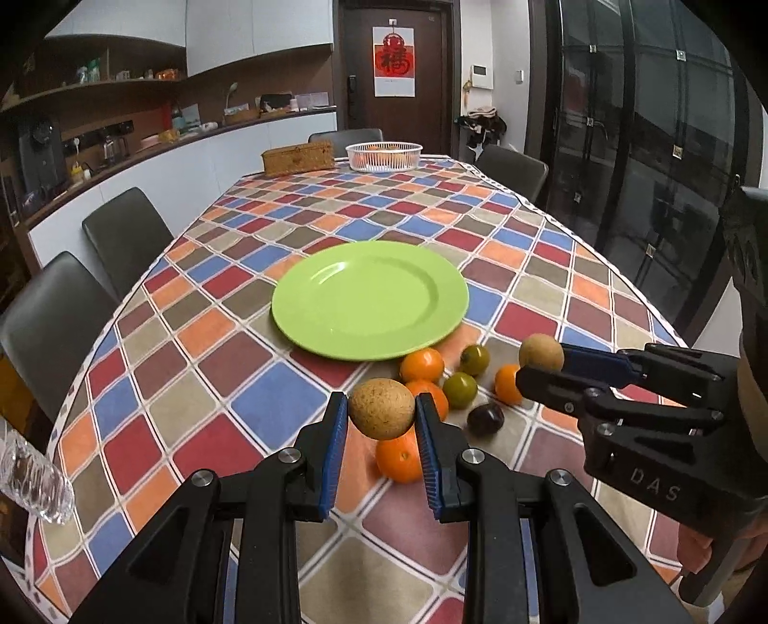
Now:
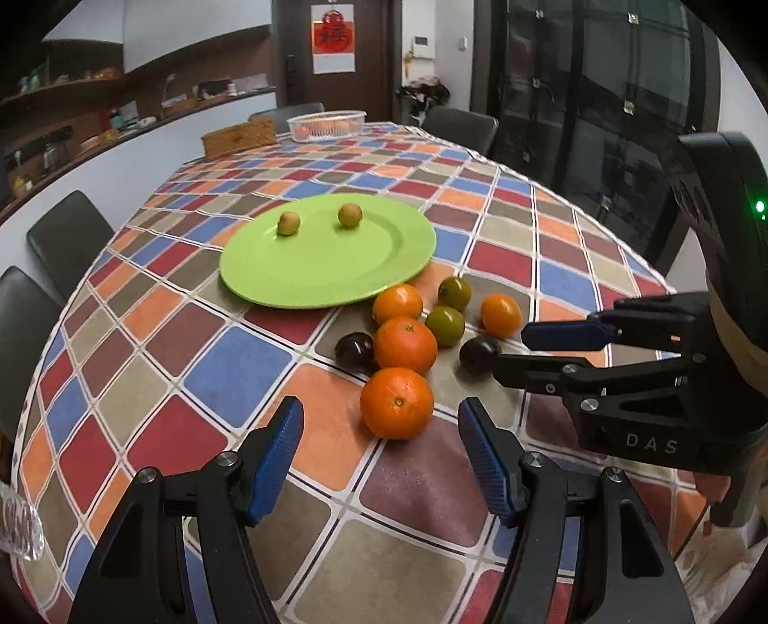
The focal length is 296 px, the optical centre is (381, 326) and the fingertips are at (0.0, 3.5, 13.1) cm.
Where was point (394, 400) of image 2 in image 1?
[401, 453]
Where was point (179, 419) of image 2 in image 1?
[224, 435]
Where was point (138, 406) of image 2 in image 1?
[187, 416]
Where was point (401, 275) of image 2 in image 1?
[431, 336]
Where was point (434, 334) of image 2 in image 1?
[447, 397]
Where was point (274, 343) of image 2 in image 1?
[313, 384]
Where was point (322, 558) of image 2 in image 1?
[322, 564]
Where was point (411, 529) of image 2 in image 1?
[397, 552]
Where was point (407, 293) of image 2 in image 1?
[431, 357]
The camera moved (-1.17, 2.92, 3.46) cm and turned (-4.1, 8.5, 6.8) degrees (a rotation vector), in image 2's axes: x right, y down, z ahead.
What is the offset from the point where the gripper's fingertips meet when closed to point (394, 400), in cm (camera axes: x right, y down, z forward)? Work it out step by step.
Match in image 1: (401, 453)
Lens distortion: too large to triangulate
Estimated depth ≈ 14.4 cm
Right of the camera = (x - centre x) × depth / focal length = (394 - 381) × 14.4 / 296 = 0.6 cm
Down from the camera = (y - centre y) × depth / focal length = (400 - 326) × 14.4 / 296 = 3.6 cm
From the fingertips = (right, down, depth) - fingertips = (0.6, 3.6, 14.4) - (0.0, 3.5, 13.1) = (0.6, 0.1, 1.3) cm
Between the fingers? maybe
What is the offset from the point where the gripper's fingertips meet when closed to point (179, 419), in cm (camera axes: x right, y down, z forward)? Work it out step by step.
Match in image 1: (224, 435)
Lens distortion: too large to triangulate
Estimated depth ≈ 16.5 cm
Right of the camera ≈ -14.2 cm
Down from the camera ≈ 6.6 cm
From the fingertips = (right, down, depth) - fingertips = (-14.2, 6.6, 16.5) - (0.0, 3.5, 13.1) = (-14.2, 3.1, 3.4) cm
Between the fingers? no
